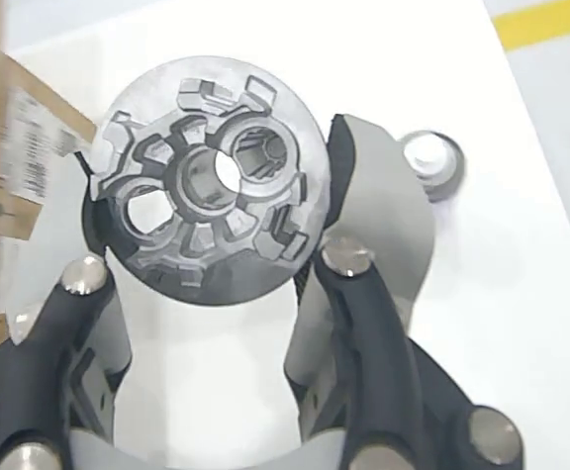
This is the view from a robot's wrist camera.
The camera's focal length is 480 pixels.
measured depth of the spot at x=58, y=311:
8 cm
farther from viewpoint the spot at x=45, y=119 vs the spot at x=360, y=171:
the spot at x=45, y=119
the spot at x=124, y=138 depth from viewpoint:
11 cm
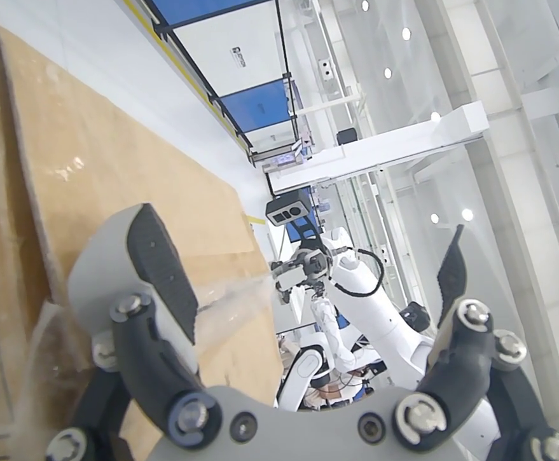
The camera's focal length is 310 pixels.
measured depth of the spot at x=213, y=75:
331 cm
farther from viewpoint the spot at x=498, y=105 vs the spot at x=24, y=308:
the spot at x=498, y=105
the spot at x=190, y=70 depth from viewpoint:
322 cm
